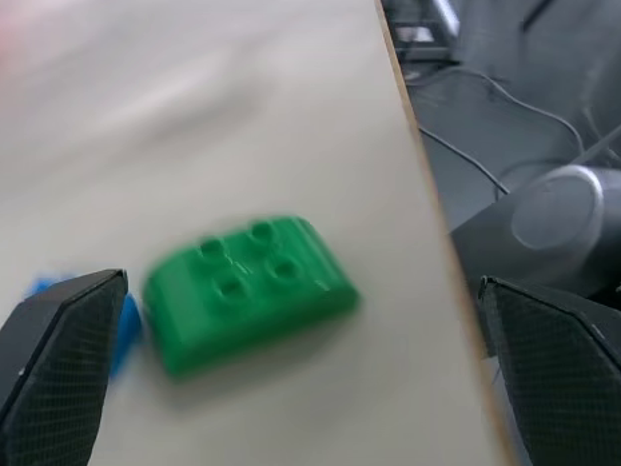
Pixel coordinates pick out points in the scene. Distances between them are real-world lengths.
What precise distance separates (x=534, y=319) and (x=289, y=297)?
0.073 meters

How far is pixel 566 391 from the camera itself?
0.077 m

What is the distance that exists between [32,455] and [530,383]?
0.075m

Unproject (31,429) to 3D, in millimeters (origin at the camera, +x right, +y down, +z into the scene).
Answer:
(-33, 24, 59)

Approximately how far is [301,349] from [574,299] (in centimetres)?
8.0

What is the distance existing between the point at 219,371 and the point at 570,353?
0.306 feet

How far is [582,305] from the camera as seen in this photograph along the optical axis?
0.082m

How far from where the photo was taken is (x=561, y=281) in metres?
0.399

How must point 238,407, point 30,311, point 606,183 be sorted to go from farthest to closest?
point 606,183
point 238,407
point 30,311

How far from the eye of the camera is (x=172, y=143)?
0.220 meters

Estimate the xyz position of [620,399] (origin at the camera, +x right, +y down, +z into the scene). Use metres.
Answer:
(0.038, 0.021, 0.067)

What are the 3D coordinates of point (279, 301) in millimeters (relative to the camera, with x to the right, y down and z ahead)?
(-9, 19, 146)

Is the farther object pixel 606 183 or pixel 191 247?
pixel 606 183

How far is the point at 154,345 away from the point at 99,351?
6.8 cm

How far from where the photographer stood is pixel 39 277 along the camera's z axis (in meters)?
0.168

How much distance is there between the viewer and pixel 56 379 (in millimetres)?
65

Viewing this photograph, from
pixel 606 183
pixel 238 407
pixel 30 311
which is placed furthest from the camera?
pixel 606 183

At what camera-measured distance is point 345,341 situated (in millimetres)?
149

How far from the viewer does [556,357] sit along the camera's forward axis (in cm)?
8.0

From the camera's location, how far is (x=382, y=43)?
0.277m

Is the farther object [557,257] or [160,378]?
[557,257]

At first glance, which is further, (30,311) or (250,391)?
(250,391)

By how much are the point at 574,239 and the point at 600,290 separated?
0.040 m
